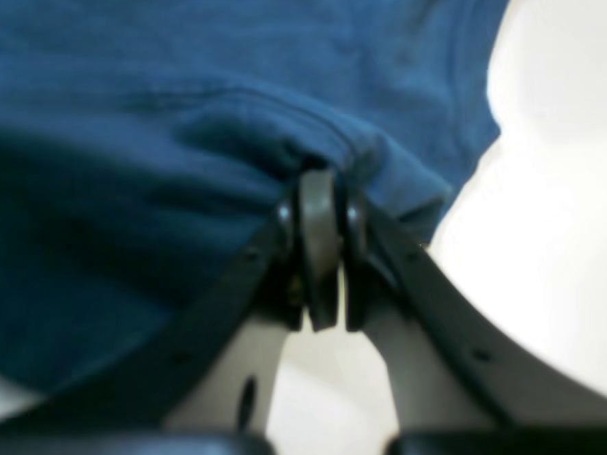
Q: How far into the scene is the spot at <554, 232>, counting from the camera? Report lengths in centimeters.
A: 19.8
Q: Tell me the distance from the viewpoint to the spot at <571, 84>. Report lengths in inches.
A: 8.4
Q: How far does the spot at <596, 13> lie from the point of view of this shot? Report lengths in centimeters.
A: 22.4
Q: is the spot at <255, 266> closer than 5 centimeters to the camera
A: no
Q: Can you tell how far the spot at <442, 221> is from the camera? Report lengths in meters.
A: 0.191
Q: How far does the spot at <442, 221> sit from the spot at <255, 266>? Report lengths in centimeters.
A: 13.7
